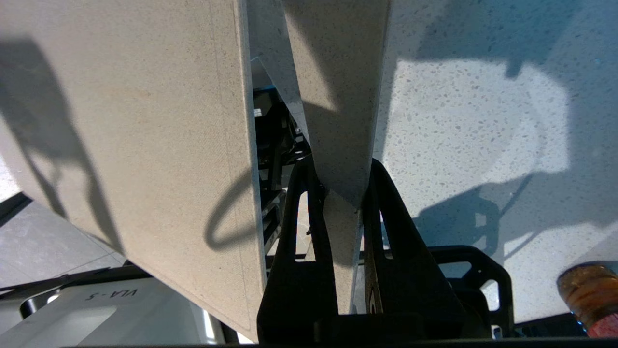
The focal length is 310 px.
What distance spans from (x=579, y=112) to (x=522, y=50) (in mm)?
85

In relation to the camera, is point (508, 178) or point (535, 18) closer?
point (535, 18)

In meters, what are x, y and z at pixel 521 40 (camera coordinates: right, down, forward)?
(0.165, -0.104, 0.240)

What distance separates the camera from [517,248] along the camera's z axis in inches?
14.71

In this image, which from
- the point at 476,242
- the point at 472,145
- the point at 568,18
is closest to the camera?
the point at 568,18

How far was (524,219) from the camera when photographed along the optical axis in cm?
34.5

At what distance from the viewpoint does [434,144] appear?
0.970 ft

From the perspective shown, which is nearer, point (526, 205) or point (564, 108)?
point (564, 108)

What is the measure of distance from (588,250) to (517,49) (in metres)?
0.286

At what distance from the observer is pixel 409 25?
238mm

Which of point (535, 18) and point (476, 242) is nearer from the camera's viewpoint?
point (535, 18)

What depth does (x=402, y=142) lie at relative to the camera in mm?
295

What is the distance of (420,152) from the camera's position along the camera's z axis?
30.1cm

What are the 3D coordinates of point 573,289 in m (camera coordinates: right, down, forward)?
(0.334, 0.144, 0.387)

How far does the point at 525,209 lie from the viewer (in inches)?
13.27

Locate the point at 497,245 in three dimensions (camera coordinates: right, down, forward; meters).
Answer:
(0.228, 0.085, 0.373)

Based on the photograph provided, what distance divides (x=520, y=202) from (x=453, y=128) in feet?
0.420

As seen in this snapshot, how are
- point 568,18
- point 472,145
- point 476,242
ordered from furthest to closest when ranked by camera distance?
point 476,242 → point 472,145 → point 568,18

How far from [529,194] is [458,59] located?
0.175 metres

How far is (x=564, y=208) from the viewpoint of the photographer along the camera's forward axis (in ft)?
1.094

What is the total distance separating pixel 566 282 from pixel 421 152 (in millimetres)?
291

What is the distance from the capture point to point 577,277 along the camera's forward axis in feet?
1.270
